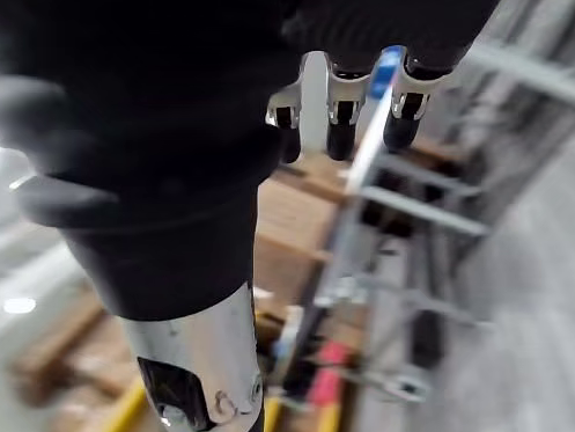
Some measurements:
Report the depth value at the point at (148, 118). Use centimetres. A rough figure will do. Return JSON. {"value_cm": 6}
What's the as-the-crow-flies distance from the point at (228, 288) to the point at (223, 197) (centimetres)? A rough figure will do. Return JSON. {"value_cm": 3}
From the camera's point of view, is the point at (228, 288) or the point at (35, 50) farther away? Return JSON. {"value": "point at (228, 288)"}
hey which is further back, the point at (257, 404) or the point at (150, 247)
Return JSON. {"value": "point at (257, 404)"}
distance camera the point at (223, 197)
Use centimetres. A rough figure will do. Return JSON. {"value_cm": 7}
What is the distance between the camera and the point at (118, 234) (centimetres)? A rough figure will do. Return JSON. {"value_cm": 7}
